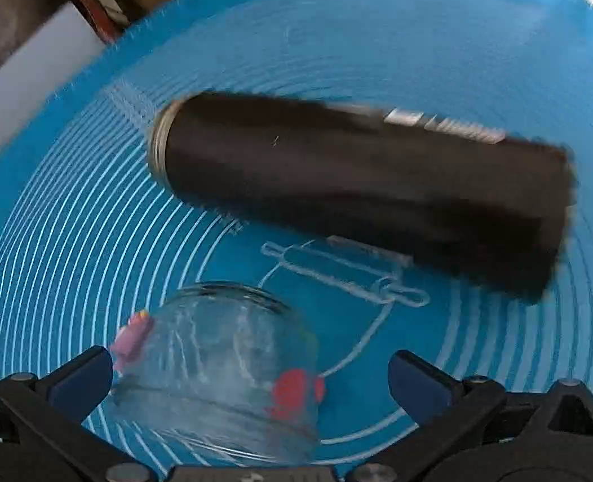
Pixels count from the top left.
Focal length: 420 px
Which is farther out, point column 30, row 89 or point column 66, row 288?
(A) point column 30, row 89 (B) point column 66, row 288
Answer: A
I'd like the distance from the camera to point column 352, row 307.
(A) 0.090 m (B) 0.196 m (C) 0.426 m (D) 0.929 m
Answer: B
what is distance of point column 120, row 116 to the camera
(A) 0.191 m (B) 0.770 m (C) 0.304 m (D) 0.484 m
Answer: C
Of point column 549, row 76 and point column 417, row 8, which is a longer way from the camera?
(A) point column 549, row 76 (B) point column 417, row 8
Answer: B
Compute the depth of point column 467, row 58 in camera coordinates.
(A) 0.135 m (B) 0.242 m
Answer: B
